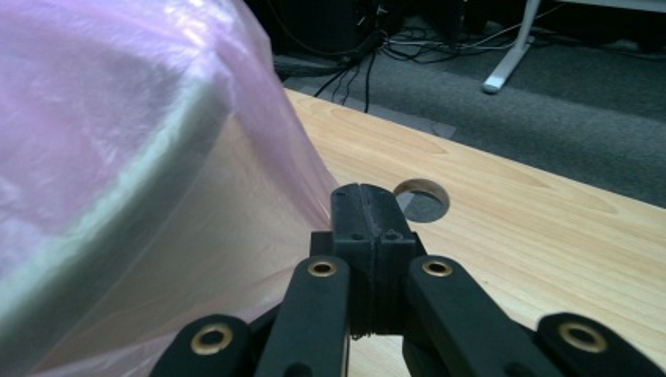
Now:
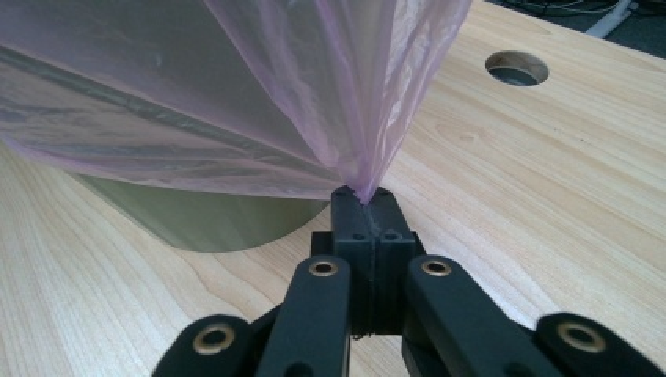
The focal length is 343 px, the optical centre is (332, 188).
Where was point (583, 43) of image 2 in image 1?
[477, 160]
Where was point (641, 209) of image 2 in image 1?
hidden
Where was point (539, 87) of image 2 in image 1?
[442, 221]
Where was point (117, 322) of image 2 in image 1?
out of view
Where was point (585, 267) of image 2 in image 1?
out of view
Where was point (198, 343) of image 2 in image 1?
on the gripper
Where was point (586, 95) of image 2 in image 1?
[484, 224]
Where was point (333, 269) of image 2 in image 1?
on the gripper
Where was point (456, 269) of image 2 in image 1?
on the gripper
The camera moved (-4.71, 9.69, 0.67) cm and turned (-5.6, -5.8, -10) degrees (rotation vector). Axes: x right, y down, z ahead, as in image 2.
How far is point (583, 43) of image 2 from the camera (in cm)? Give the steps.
Match in image 1: (477, 160)
Lens distortion: small
Without the rotation = (477, 160) rotated by (5.6, 5.8, 10) degrees = (527, 154)
Parallax in y = 154 - 43 = 111 px
Pixels from centre = 154 - 188 = -34 px
Depth = (focal length * move down - pixels from centre * move ahead) / parallax = (343 * 9.69 - (-34) * 0.67) / 111 = (3323.67 - (-22.78)) / 111 = 3346.45 / 111 = 30.1 cm
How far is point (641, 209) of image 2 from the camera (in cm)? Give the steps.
Match in image 1: hidden, so can't triangulate
Estimated depth ≈ 19.8 cm
